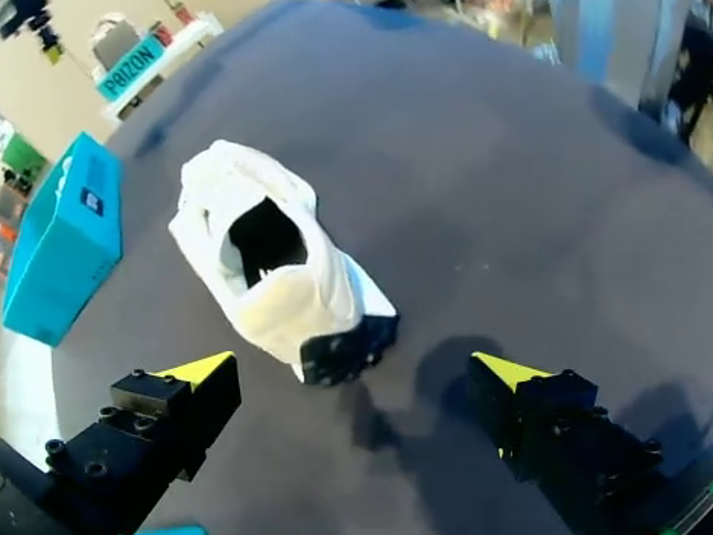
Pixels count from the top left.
| range to the point at (581, 122) (cm) | 24.8 |
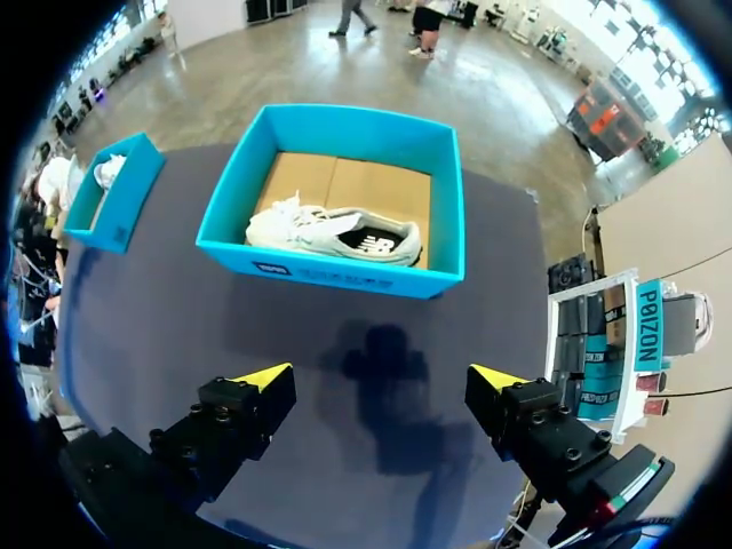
| range to the point at (514, 301) (cm) | 46.1 |
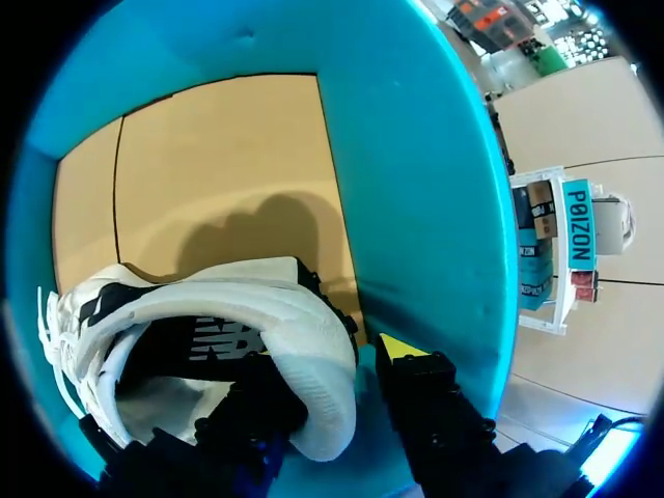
| range to the point at (360, 117) (cm) | 11.7 |
